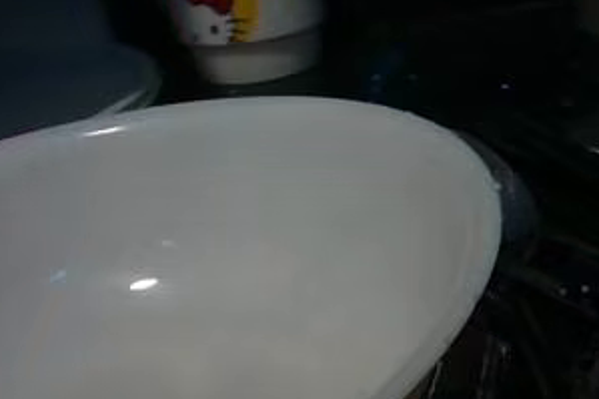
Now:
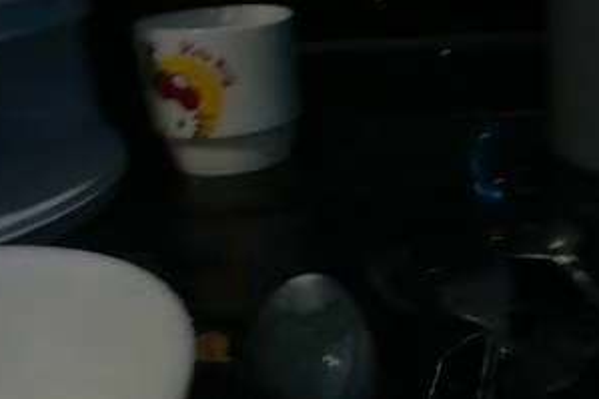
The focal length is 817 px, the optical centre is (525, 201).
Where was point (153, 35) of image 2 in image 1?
out of view
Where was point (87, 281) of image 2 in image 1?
[322, 101]
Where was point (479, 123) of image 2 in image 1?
[495, 17]
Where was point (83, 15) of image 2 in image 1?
out of view
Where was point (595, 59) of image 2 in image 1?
out of view
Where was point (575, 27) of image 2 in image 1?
out of view
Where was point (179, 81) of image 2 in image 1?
out of view
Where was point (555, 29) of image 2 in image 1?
out of view
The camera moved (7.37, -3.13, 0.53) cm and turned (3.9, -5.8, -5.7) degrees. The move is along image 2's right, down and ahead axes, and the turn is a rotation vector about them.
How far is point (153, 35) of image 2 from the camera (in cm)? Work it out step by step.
In image 1: out of view, so can't triangulate
Depth by eye ≈ 41.4 cm
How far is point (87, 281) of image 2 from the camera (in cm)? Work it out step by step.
In image 1: (322, 101)
Lens distortion: small
With the camera's turn undone = (322, 101) rotated by (-3.9, 5.8, 5.7) degrees = (417, 143)
Parallax in x = 417 - 87 = 330 px
Pixels from centre = 417 - 525 = -108 px
Depth = (focal length · move right - pixels from centre · move ahead) / parallax = (817 · 7.37 - (-108) · 0.53) / 330 = (6021.29 - (-57.24)) / 330 = 6078.53 / 330 = 18.4 cm
